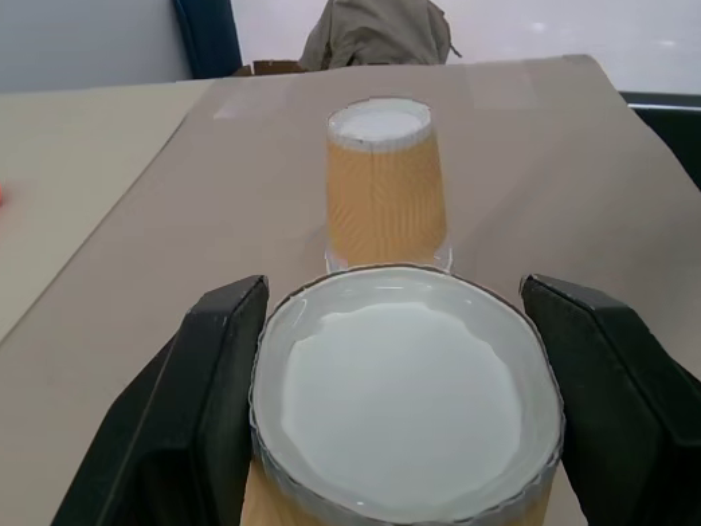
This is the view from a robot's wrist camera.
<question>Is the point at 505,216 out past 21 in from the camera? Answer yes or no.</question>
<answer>no</answer>
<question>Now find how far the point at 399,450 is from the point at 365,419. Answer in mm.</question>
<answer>7 mm</answer>
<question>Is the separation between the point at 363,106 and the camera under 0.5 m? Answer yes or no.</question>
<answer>yes</answer>
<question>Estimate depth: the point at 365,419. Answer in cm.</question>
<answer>8.0 cm</answer>
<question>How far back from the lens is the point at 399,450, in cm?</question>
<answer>7.4 cm</answer>
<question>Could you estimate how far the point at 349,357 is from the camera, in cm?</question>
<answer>9.0 cm</answer>
